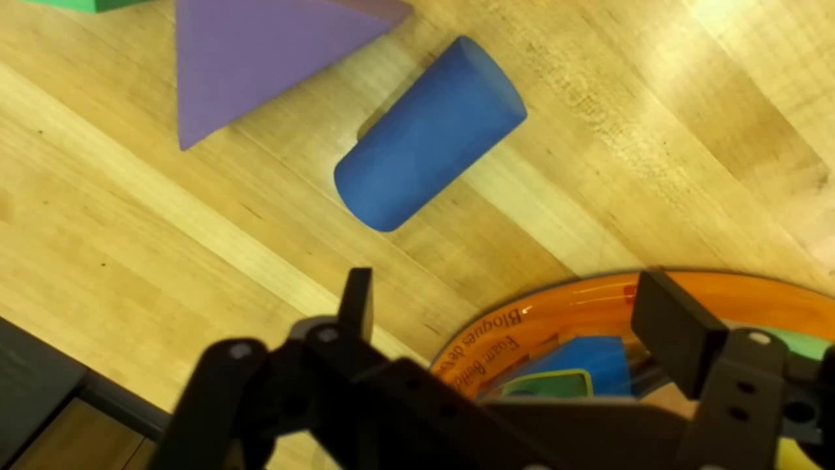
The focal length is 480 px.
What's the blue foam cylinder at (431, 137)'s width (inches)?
1.5 in or so.

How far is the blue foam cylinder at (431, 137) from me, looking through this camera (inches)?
Its depth is about 6.9 in.

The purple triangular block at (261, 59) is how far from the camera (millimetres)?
The camera is 169 mm from the purple triangular block at (261, 59).

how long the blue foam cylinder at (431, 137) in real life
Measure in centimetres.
I'd guess 8.1 cm.

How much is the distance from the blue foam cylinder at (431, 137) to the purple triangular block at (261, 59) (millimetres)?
Best guess: 66 mm.

